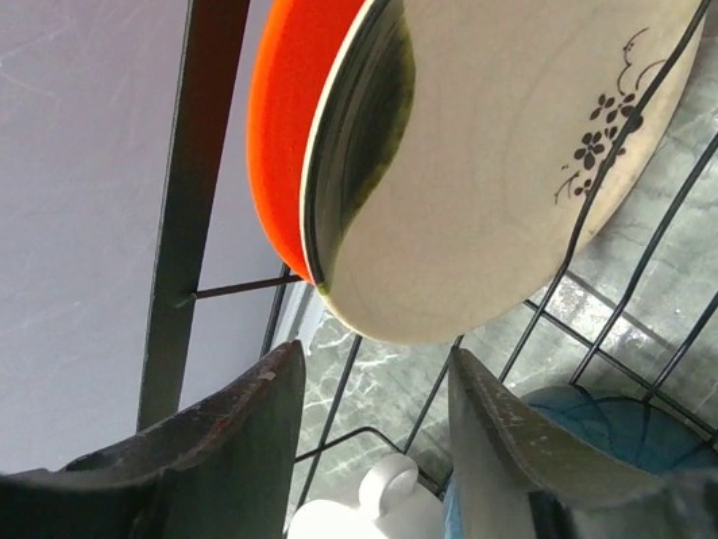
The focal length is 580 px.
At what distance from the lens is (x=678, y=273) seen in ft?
0.701

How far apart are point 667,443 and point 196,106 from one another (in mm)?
184

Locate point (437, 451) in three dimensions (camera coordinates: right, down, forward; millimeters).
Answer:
(45, 102, 320)

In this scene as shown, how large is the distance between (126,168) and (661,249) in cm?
24.5

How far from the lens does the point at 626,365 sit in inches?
9.22

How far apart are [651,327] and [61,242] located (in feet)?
0.901

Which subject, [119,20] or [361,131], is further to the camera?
[119,20]

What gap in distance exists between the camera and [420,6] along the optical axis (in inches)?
4.99

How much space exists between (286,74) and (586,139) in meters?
0.109

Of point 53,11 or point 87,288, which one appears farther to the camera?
point 87,288

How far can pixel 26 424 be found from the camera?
14.34 inches

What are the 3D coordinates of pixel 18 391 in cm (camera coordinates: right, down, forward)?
(-19.4, 7.0, 34.3)

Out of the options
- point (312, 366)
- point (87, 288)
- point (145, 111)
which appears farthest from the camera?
point (312, 366)

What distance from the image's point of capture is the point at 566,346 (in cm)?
25.3

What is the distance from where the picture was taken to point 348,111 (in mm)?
131

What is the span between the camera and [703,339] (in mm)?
211

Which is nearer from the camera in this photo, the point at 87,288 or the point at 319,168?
the point at 319,168

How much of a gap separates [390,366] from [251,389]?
23.2 cm

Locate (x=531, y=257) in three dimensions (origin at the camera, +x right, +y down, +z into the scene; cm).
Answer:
(6.6, -0.5, 21.8)

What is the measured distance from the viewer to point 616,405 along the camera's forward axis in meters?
0.210

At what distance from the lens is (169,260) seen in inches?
6.73

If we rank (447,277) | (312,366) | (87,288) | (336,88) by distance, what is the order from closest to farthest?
(336,88) → (447,277) → (87,288) → (312,366)

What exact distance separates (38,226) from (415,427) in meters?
0.217
